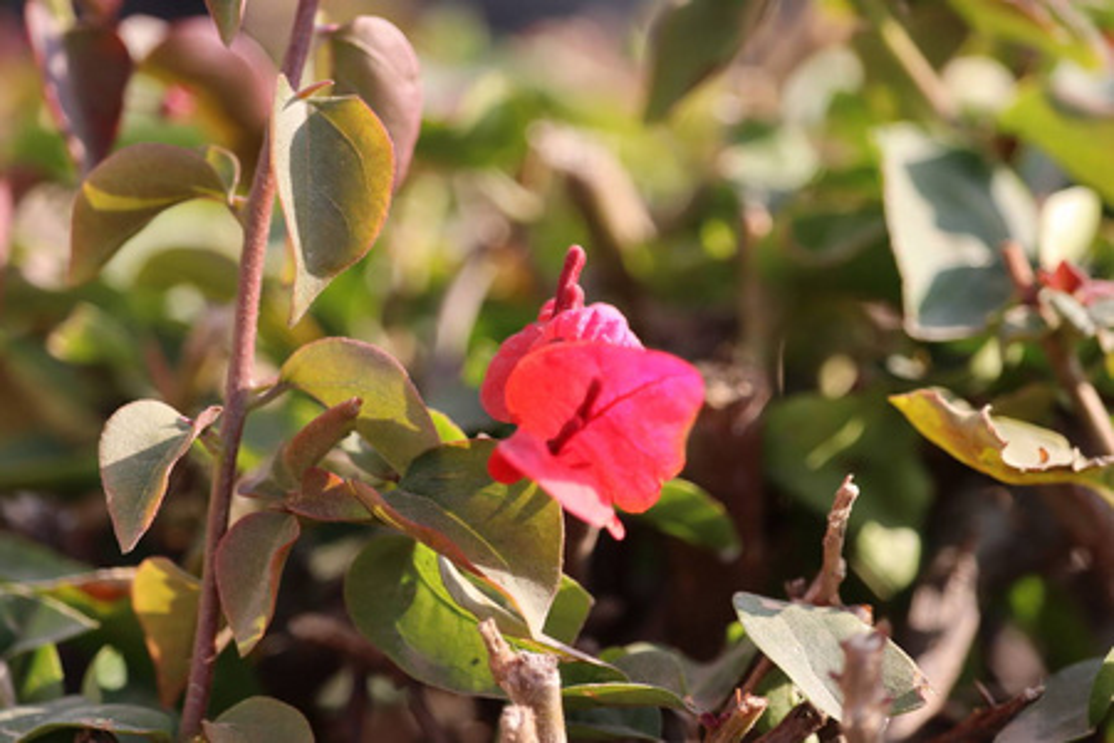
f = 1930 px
**Need to know the nearer one: the point at (889, 558) or the point at (528, 588).**
point at (528, 588)

**Tell me the distance between the camera and the heart-shaped leaf at (328, 184). Report lengths in millimetres. Number only.**
285

**Give me the range from the camera to the point at (865, 409). Report lengths in millimetres. Number only.**
376

**Tell me the distance from the viewpoint to the point at (1097, 528). Report lengths in millimetres. Number only.**
345

